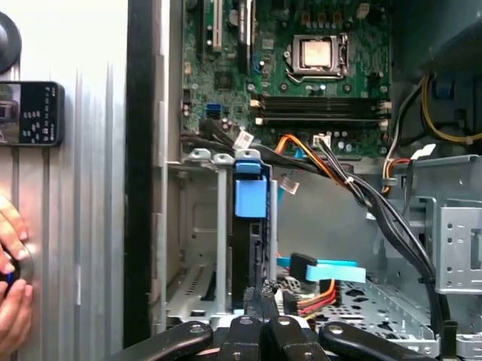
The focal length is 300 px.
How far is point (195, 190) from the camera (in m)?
0.365
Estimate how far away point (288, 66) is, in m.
0.349
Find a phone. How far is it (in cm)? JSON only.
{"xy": [32, 114], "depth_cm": 35.7}
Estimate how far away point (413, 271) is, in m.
0.303
